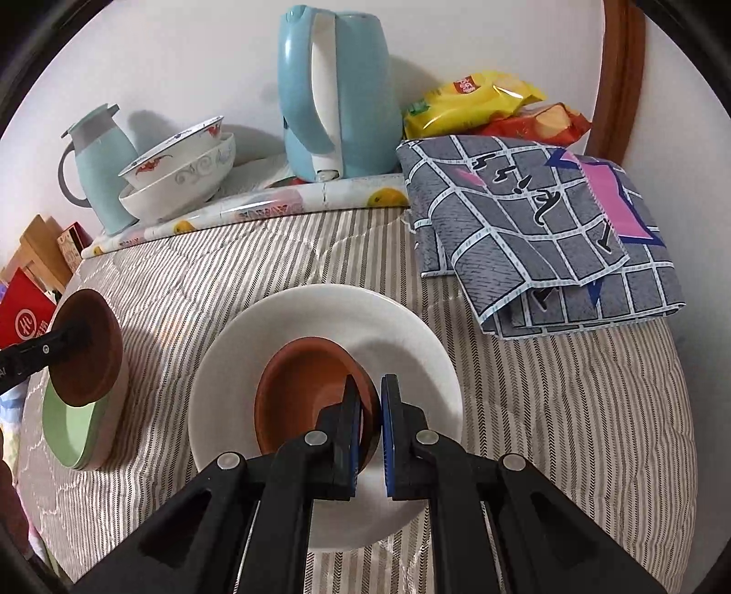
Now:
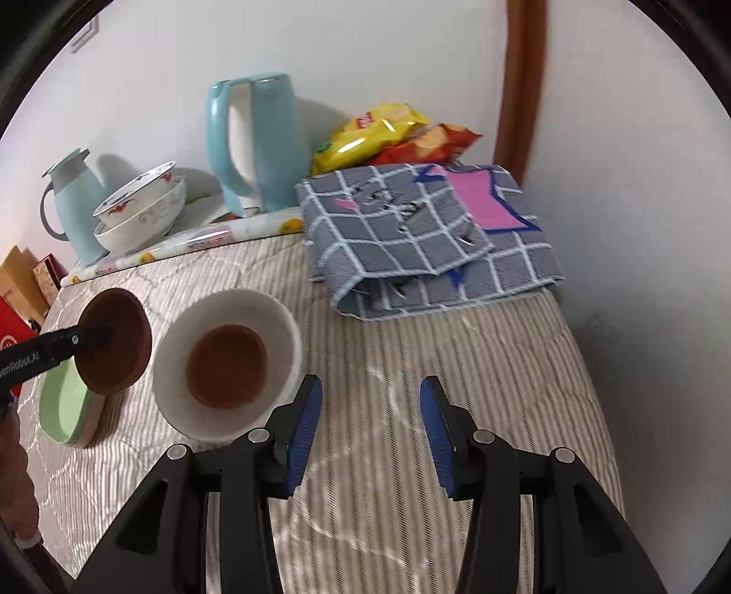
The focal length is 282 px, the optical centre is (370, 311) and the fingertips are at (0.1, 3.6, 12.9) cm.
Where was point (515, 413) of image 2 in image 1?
[641, 458]
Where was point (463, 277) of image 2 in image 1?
[600, 292]
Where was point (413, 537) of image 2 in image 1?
out of view
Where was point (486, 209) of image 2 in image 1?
[618, 211]
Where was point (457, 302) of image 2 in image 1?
[593, 322]
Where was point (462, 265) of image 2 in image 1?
[601, 277]
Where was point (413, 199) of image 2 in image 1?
[546, 186]
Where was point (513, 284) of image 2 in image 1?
[645, 306]
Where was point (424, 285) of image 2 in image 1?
[564, 297]
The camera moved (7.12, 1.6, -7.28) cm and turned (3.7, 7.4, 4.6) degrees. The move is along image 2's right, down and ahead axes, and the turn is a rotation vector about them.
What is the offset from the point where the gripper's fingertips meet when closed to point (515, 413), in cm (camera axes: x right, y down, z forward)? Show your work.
In image 1: (641, 458)
Lens distortion: too large to triangulate
Estimated depth ≈ 20.0 cm
Right of the camera ≈ 11.9 cm
Down from the camera ≈ 8.5 cm
Offset = (right, down, depth) - fingertips = (11.9, 8.5, 20.0) - (0.1, 3.6, 12.9) = (11.8, 4.9, 7.1) cm
Between the fingers? no
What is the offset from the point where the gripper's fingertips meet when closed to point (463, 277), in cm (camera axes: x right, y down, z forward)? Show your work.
In image 1: (600, 292)
Lens distortion: too large to triangulate
Estimated depth ≈ 27.4 cm
Right of the camera ≈ 9.3 cm
Down from the camera ≈ -3.4 cm
Offset = (right, down, depth) - fingertips = (9.3, -3.4, 27.4) - (0.1, 3.6, 12.9) = (9.2, -7.0, 14.5) cm
Between the fingers? no
